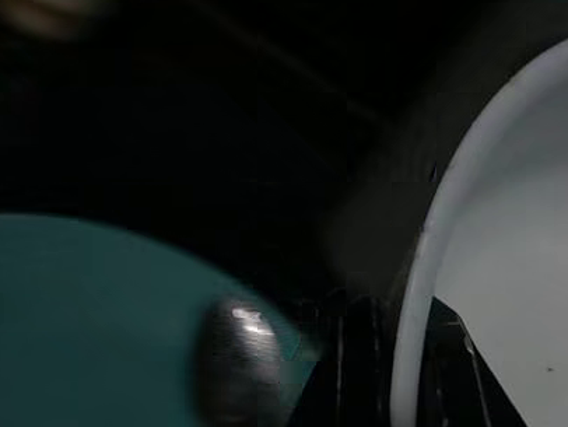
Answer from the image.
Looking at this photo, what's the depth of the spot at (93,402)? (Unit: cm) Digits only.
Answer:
18.1
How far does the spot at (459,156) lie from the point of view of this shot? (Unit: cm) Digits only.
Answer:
7.8
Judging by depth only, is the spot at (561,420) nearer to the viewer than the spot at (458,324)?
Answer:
no
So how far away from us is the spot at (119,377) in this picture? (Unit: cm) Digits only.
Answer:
18.8
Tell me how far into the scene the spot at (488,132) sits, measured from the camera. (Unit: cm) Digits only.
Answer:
7.9
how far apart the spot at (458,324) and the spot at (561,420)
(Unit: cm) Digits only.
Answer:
6.5
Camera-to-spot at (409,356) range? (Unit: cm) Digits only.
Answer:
7.3
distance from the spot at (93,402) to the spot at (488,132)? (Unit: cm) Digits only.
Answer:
15.1
